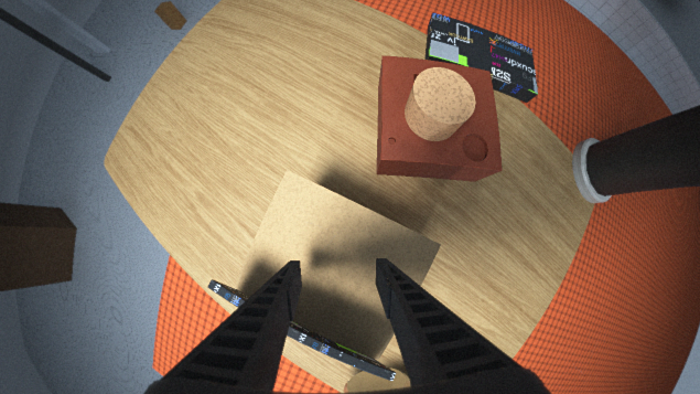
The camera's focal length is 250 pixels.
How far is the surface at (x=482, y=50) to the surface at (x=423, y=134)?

16.8 centimetres

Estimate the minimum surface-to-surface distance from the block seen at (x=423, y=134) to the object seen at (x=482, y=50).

2.3 centimetres

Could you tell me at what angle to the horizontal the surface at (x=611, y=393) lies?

0 degrees

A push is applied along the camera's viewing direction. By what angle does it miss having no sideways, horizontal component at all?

7 degrees

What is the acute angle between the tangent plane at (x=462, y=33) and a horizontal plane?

0 degrees

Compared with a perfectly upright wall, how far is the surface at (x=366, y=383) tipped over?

0 degrees

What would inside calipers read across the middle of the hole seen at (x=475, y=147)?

2.5 centimetres

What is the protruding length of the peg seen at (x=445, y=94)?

3.8 centimetres

